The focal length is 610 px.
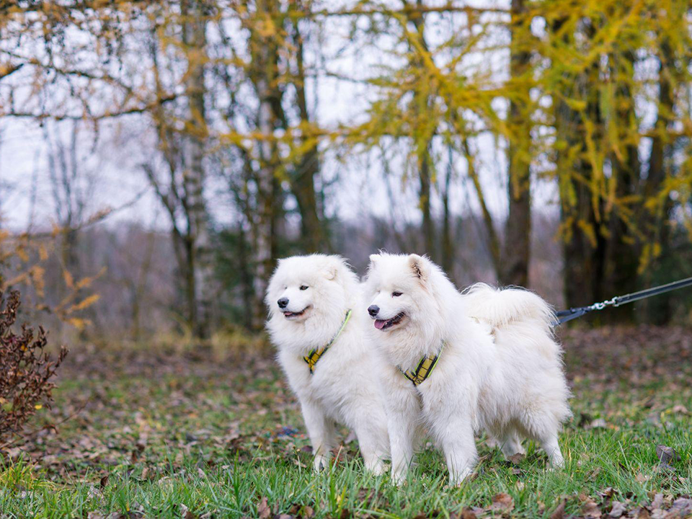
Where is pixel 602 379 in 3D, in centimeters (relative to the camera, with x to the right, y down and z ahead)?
(364, 170, 864)

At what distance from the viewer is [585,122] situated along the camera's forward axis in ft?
25.8

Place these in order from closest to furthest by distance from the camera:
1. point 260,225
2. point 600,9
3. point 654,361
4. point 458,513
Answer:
point 458,513 → point 600,9 → point 654,361 → point 260,225

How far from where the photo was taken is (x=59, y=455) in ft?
16.6

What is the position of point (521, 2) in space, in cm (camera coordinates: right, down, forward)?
(286, -418, 990)

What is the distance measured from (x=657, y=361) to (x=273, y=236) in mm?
7295

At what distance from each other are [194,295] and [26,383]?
10432mm

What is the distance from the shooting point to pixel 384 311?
3.60 meters

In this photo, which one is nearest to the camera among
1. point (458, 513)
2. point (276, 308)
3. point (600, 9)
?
point (458, 513)

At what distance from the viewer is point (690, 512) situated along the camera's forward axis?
292 centimetres

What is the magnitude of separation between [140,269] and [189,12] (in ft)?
56.3

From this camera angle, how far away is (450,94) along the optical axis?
304 inches

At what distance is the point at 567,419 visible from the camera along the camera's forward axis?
4555 mm

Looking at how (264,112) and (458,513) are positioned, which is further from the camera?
(264,112)

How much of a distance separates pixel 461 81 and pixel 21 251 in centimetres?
537

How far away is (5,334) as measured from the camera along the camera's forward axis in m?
4.32

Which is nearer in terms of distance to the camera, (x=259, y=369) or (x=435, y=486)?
(x=435, y=486)

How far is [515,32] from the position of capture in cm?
844

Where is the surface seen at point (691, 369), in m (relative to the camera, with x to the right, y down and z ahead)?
(5.12, 1.63, 9.02)

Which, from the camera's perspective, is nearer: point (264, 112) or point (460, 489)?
point (460, 489)

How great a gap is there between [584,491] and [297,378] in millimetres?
2121

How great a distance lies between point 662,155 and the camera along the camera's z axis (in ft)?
44.5

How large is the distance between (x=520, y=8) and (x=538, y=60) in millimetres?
1325
